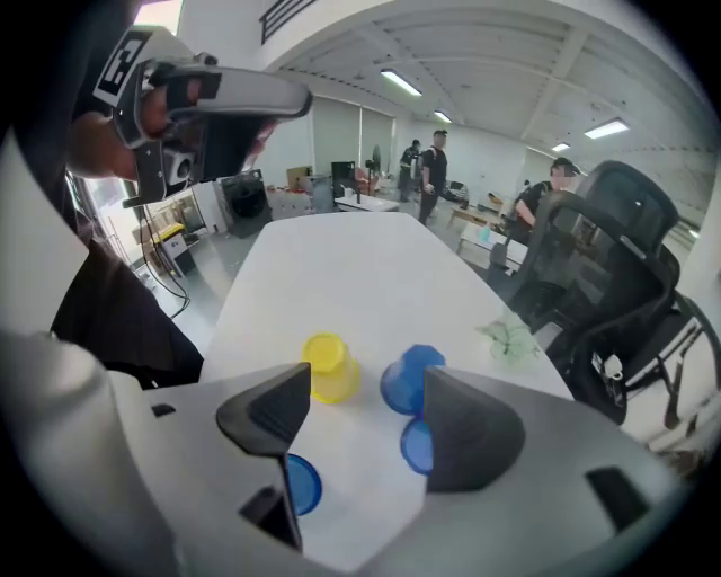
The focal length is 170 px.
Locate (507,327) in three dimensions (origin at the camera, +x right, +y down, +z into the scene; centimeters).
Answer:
(20.0, 6.1, 19.4)

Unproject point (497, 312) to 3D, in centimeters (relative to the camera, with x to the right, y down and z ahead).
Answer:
(28.4, 6.2, 30.8)

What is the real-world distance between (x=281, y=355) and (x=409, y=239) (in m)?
0.47

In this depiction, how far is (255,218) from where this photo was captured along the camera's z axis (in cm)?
221.2

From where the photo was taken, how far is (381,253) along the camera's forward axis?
1.490ft

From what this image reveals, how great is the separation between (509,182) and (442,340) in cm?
660.7

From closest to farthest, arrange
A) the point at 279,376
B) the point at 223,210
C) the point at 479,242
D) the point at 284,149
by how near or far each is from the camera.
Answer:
the point at 279,376 → the point at 479,242 → the point at 223,210 → the point at 284,149

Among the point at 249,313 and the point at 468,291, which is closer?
the point at 249,313

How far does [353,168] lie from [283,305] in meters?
4.46

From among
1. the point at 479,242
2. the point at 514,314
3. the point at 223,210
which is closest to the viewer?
the point at 514,314

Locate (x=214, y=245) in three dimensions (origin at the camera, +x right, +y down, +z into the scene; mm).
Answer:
(-2356, -609, 2101)

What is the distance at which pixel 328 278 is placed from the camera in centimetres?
36.7

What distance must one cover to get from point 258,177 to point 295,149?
150.6 cm

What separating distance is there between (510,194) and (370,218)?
6.35 metres

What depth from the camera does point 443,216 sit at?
374.6 centimetres

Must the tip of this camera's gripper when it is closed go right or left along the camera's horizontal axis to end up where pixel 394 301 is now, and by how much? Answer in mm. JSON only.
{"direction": "right", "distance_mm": 65}

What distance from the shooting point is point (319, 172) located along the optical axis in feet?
11.45

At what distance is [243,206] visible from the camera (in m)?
2.00

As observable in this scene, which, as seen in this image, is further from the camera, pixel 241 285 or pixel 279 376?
pixel 241 285

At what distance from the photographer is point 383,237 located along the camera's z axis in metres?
0.53

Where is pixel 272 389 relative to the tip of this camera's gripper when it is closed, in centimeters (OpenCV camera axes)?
(-3.8, -0.2, -3.8)

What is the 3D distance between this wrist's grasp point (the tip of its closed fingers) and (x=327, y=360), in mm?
59

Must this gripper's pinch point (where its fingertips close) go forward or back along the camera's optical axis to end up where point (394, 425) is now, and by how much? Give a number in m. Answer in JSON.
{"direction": "forward", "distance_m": 0.063}

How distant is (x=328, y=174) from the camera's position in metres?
3.67

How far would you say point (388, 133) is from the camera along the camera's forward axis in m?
4.28

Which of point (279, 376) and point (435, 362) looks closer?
point (279, 376)

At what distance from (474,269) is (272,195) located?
9.908 ft
